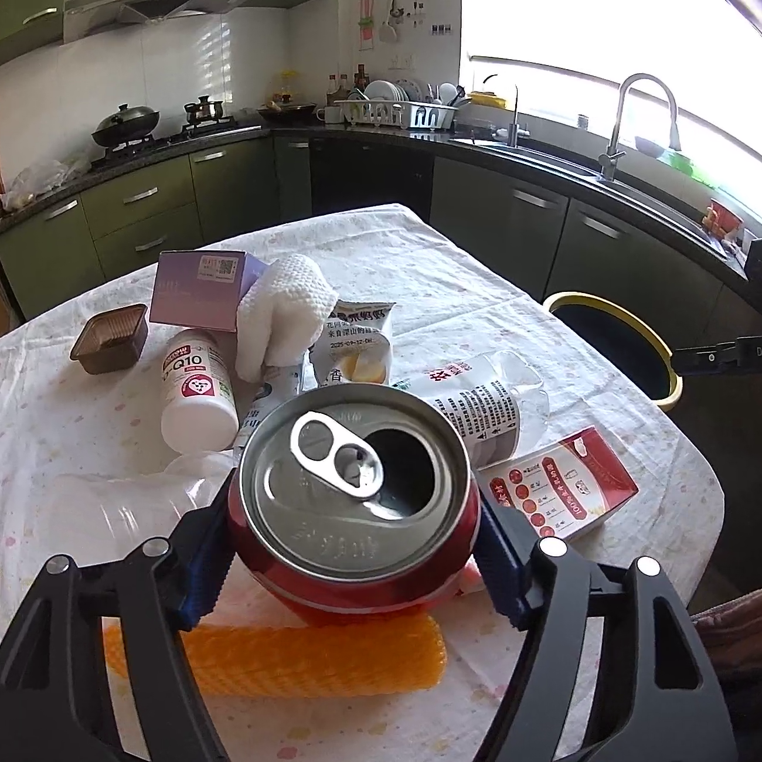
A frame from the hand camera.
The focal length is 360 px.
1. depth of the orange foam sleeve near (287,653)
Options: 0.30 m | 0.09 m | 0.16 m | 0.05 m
0.09 m
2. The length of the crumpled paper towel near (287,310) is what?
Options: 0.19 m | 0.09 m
0.09 m
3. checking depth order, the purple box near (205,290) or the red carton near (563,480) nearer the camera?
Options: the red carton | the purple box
the red carton
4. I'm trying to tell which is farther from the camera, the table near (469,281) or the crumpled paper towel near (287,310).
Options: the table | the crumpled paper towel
the table
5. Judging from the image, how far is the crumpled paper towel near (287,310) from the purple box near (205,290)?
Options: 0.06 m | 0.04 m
0.06 m
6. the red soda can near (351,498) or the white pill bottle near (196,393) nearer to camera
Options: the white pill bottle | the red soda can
the red soda can
